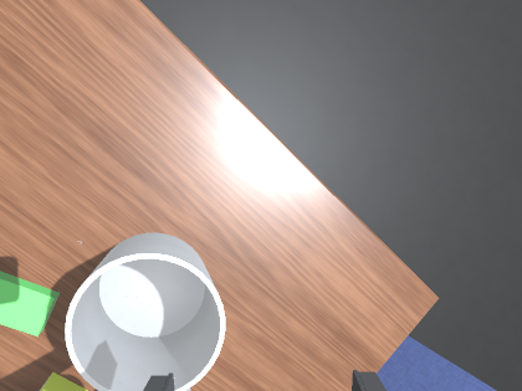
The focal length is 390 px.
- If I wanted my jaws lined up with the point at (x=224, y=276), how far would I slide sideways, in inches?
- Left by 1.1in
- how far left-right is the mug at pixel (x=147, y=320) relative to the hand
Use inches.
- Left by 3.3in
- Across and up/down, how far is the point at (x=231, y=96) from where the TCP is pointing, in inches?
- Left by 0.8in / up by 4.8in
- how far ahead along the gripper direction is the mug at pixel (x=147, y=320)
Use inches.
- 5.0in
